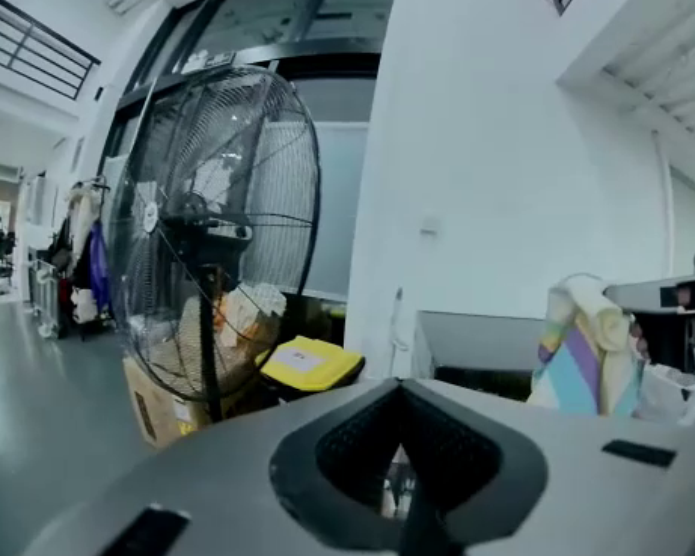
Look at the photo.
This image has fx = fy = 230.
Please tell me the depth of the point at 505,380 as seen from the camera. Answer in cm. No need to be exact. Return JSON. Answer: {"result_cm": 33}
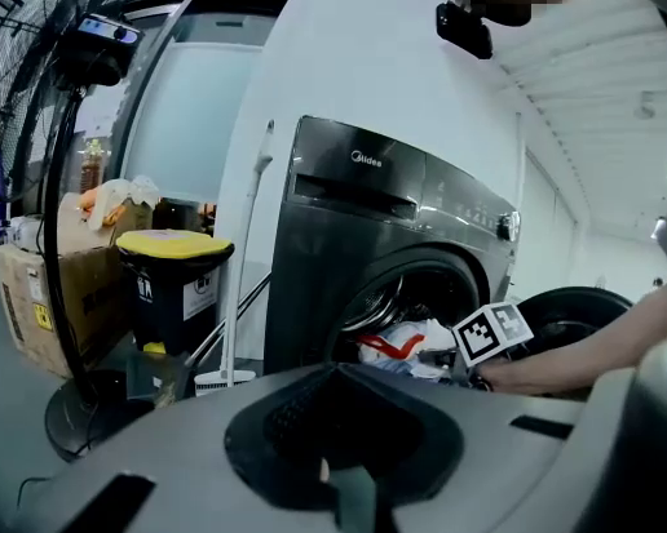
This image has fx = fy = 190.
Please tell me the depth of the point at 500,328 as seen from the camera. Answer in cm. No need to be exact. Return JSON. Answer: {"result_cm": 20}
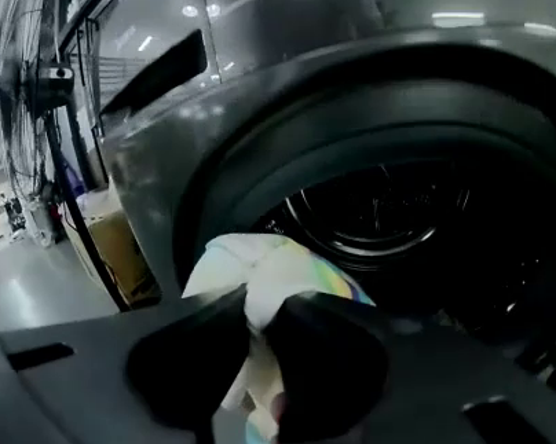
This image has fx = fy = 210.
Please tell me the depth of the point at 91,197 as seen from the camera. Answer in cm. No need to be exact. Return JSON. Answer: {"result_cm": 115}
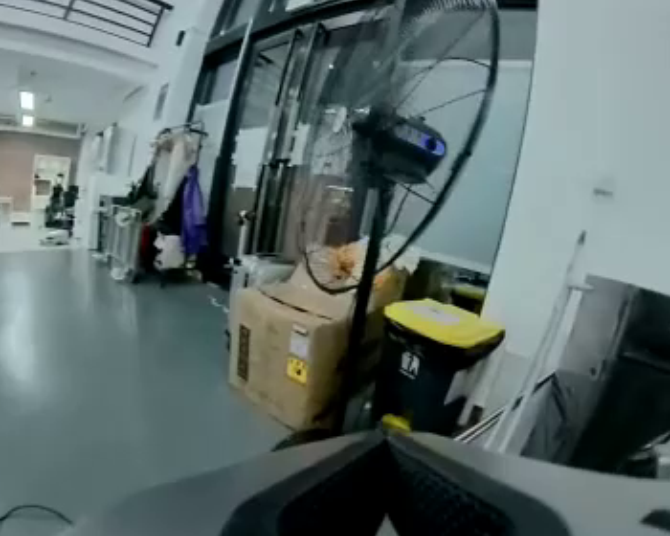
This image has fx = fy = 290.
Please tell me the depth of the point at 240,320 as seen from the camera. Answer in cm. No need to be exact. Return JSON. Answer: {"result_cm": 119}
